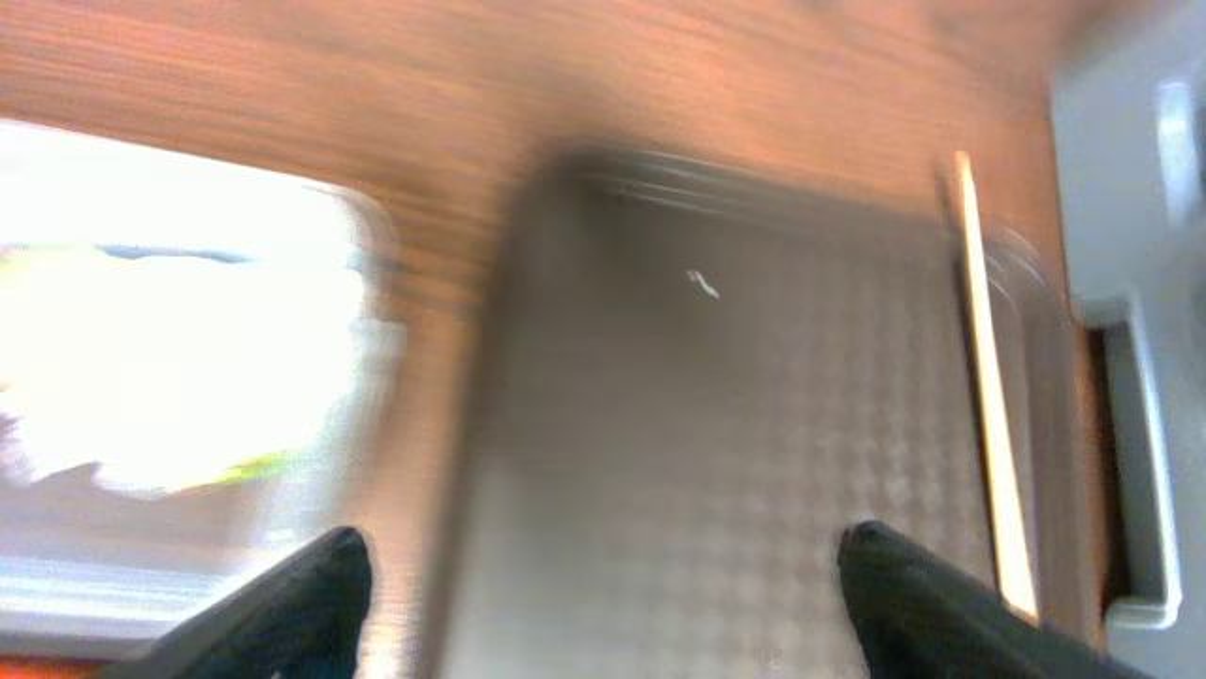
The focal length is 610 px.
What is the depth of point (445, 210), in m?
0.29
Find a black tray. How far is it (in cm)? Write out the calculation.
Position in the image: (722, 406)
Opposite edges: (466, 415), (973, 415)
Size in the image = 973 − 466 = 507 px
Real size ≈ 25.0 cm
Distance from the camera = focal length × real size ÷ size in the image = 610 × 25.0 ÷ 507 = 30.1 cm
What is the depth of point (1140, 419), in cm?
28.8
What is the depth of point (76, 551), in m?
0.23
